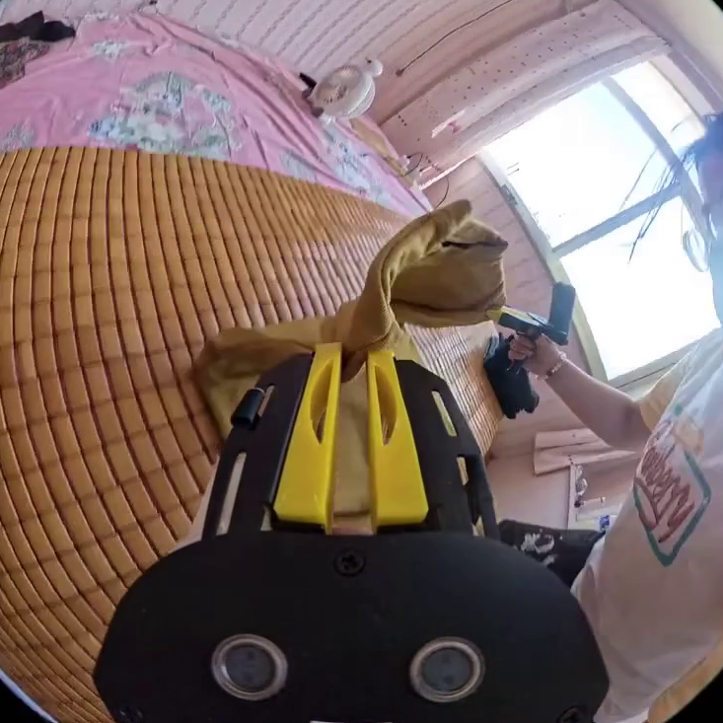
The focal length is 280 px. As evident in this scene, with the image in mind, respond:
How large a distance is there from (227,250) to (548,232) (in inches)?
74.23

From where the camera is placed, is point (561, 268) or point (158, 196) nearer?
point (158, 196)

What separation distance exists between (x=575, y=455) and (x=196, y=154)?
205.1cm

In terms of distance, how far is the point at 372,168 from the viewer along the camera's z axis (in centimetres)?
86.7

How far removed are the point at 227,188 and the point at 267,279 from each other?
7.18 inches

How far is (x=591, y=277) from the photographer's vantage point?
1.33 m

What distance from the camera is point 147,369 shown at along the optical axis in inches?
8.61

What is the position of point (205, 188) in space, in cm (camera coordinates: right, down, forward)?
(-23.9, -25.9, 33.2)

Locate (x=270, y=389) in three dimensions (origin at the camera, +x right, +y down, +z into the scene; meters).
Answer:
(-0.032, 0.010, 0.095)

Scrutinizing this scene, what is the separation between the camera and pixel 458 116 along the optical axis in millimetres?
1280

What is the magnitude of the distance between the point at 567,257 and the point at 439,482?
6.456 feet

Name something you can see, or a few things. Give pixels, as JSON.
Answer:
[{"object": "window", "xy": [614, 227]}, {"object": "mat", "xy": [81, 276]}]

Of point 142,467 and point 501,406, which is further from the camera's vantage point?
point 501,406

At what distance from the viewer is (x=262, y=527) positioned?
0.189 ft

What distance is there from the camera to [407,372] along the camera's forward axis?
0.10 metres

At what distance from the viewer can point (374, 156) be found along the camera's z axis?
0.95m

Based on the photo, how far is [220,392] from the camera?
0.858ft
